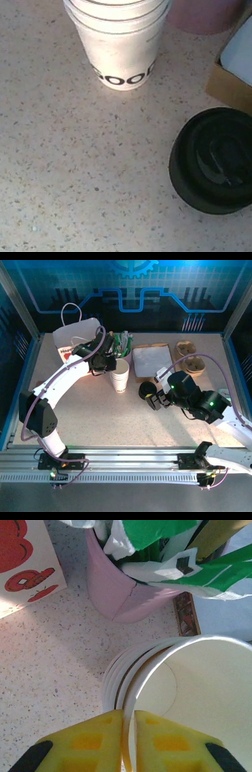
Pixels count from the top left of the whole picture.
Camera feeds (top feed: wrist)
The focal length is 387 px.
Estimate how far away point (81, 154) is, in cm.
36.4
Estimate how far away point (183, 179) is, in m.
0.32
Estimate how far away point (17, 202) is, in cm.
34.1
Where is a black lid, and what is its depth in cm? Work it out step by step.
Position in the image: (222, 159)
Edge pixels: (198, 114), (244, 207)
Span in pixels = √((244 − 198)² + (207 − 114)²) = 104 px
Real span ≈ 8.6 cm
Depth = focal length × real span ÷ span in pixels = 387 × 8.6 ÷ 104 = 32.0 cm
